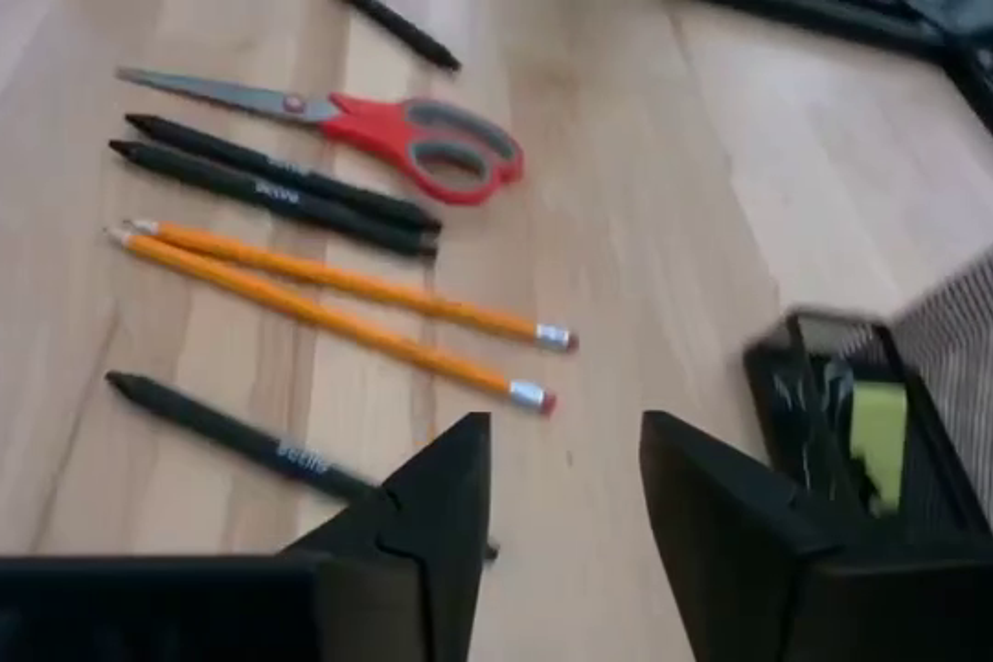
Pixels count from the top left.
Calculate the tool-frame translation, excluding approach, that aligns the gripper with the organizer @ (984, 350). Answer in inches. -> It's 6.9 inches right and 1.2 inches down in the gripper's frame.
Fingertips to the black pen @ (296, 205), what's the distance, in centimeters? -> It's 19.3 centimeters.
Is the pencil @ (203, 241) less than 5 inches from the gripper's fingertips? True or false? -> False
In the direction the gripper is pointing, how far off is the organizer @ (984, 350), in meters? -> Looks like 0.116 meters.
